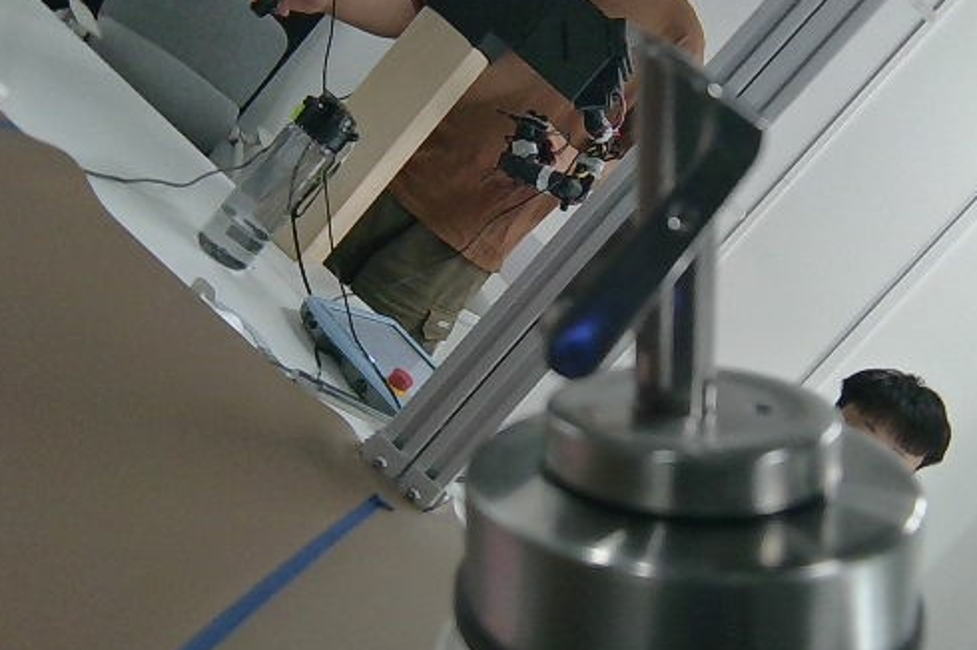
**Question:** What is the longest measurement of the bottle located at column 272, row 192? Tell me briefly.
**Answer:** About 23.9 centimetres, I think.

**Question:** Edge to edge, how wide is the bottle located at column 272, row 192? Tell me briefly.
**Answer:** I'd put it at 7.3 centimetres.

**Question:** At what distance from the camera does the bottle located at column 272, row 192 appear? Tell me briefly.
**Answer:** Somewhere near 109.4 centimetres.

